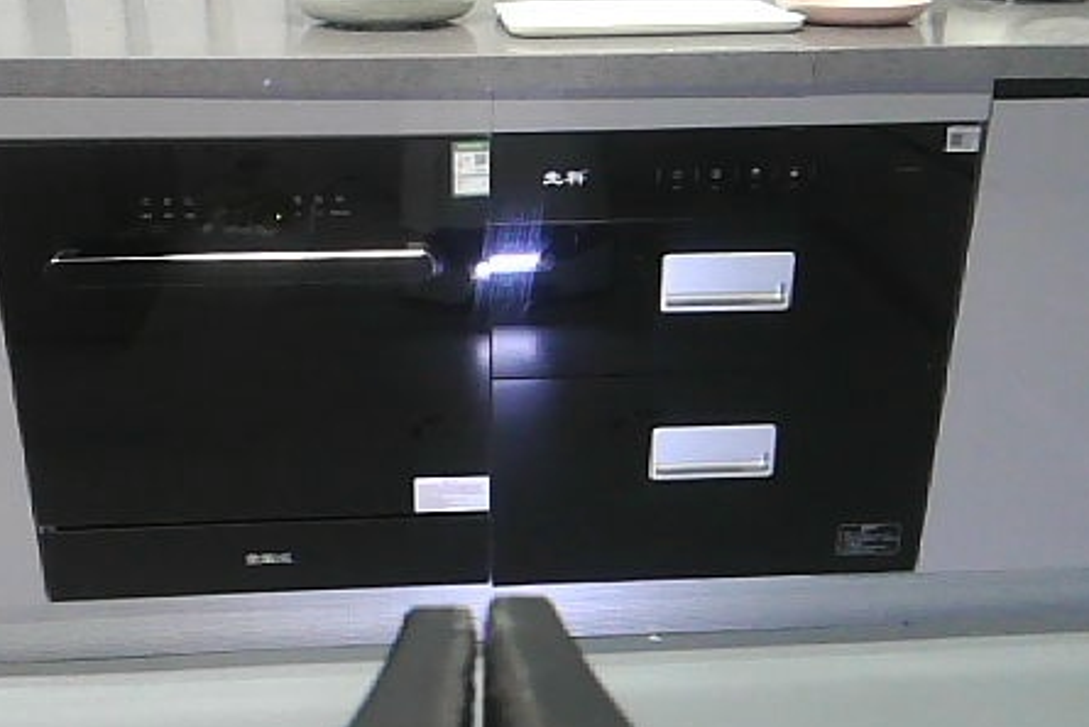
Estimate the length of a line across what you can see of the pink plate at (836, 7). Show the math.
Real size ≈ 17.4 cm
Edge pixels: (784, 7), (926, 7)
Size in the image = 926 − 784 = 142 px
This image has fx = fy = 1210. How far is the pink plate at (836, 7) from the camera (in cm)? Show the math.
Distance from the camera = focal length × real size / size in the image = 1210 × 17.4 / 142 = 148.3 cm
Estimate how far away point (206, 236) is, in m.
1.428
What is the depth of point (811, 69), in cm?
138.3
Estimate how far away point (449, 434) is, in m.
1.553
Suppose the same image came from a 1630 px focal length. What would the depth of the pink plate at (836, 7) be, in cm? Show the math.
Distance from the camera = focal length × real size / size in the image = 1630 × 17.4 / 142 = 199.7 cm
